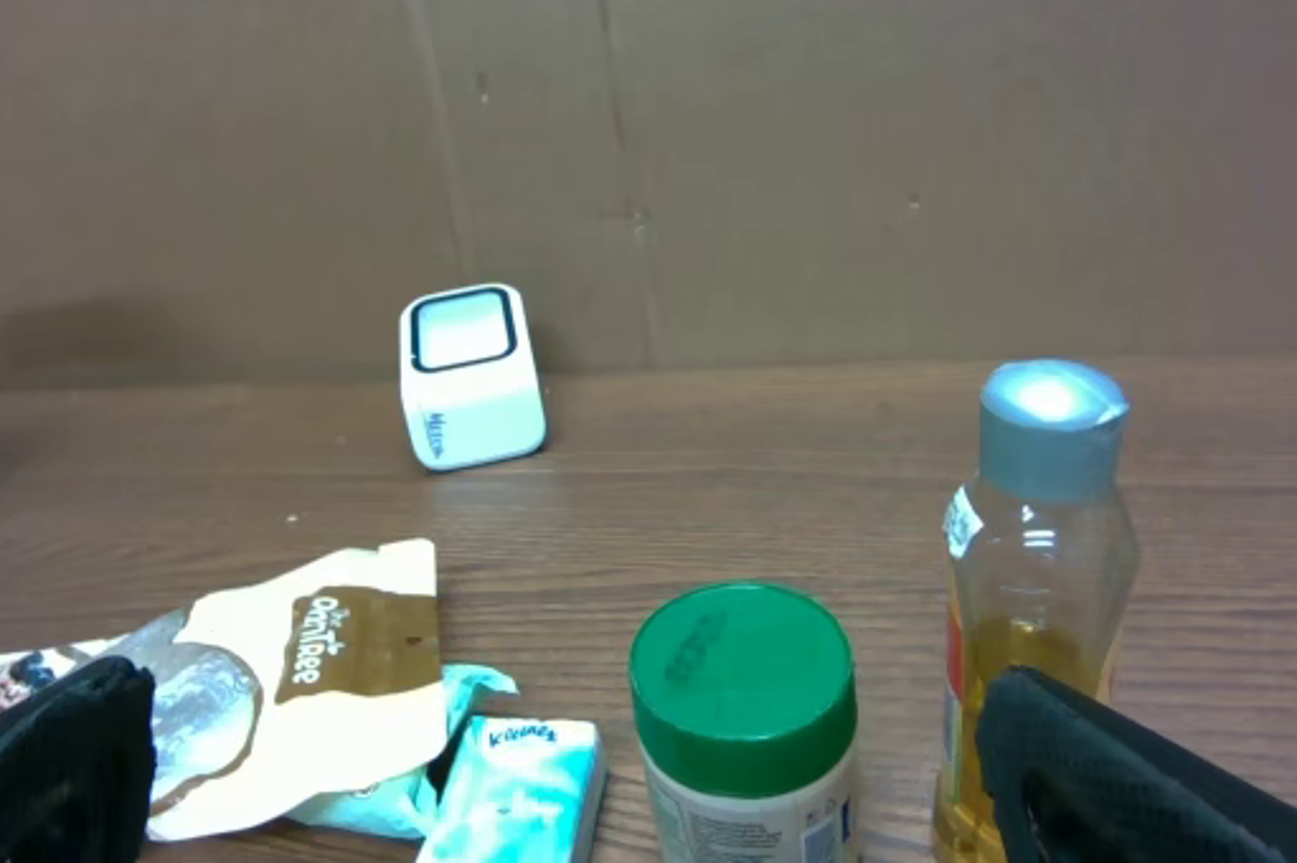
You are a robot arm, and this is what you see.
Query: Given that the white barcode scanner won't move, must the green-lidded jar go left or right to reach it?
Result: left
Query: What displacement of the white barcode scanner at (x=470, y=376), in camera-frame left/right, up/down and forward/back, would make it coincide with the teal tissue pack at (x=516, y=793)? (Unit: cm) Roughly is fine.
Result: right 5, down 15, back 26
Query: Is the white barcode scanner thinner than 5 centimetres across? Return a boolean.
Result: False
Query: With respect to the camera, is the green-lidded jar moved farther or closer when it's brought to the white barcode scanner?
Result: farther
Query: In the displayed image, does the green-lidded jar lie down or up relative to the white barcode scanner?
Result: down
